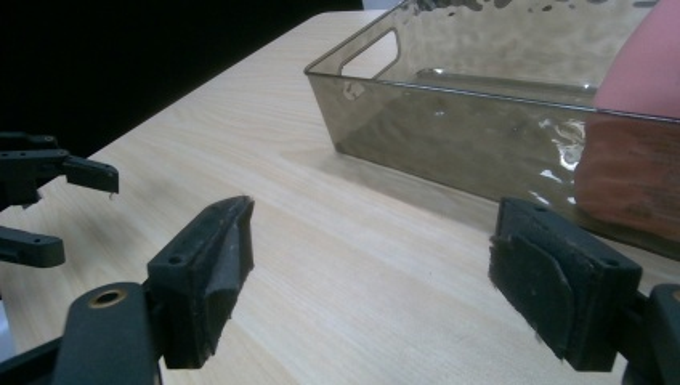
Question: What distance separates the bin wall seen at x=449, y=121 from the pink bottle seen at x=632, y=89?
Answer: 8.0 cm

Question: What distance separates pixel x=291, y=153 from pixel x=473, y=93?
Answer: 19.1 cm

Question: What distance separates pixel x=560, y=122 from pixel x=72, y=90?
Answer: 92.9 cm

